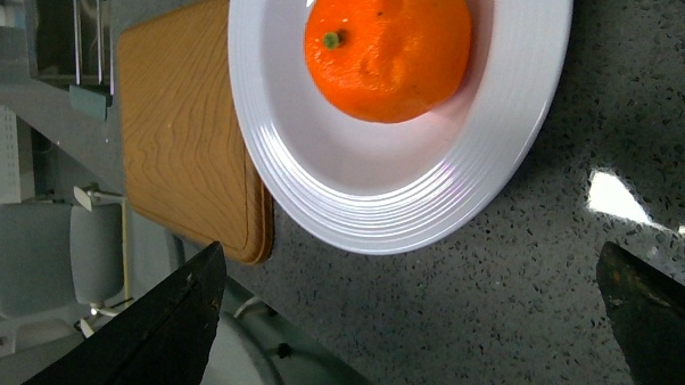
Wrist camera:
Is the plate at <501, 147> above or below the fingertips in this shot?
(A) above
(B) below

(A) above

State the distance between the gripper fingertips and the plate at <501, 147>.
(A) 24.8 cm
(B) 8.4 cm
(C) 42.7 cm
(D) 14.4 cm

(B) 8.4 cm

